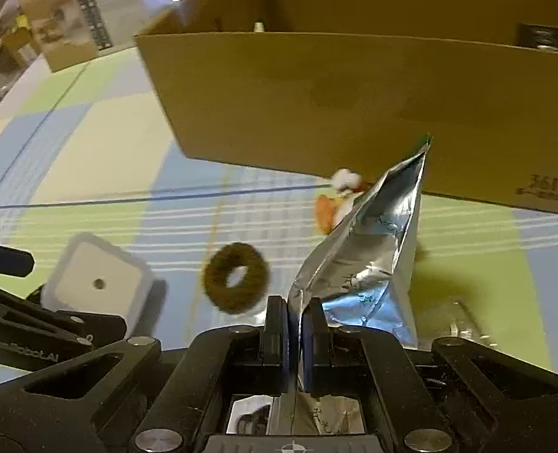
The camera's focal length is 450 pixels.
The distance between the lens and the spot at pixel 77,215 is 394 millimeters.
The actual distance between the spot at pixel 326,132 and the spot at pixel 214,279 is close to 128 millimeters.
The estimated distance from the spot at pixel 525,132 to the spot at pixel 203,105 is 235 millimeters.
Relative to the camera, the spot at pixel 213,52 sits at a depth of 299 millimeters.
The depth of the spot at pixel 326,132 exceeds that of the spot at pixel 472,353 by 236 millimeters.
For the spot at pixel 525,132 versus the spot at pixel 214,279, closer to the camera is the spot at pixel 525,132.
